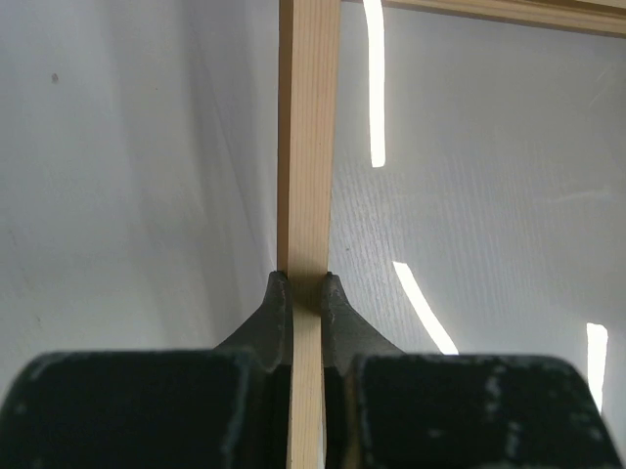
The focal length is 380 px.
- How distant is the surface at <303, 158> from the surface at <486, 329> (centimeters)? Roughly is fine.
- 19 cm
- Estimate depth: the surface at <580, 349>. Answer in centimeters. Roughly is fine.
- 26 cm
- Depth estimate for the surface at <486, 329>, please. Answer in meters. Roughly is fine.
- 0.23 m
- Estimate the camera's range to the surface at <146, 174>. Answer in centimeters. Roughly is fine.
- 17 cm
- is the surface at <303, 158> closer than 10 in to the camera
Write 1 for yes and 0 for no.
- 1
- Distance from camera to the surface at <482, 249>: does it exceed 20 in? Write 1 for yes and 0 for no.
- 0
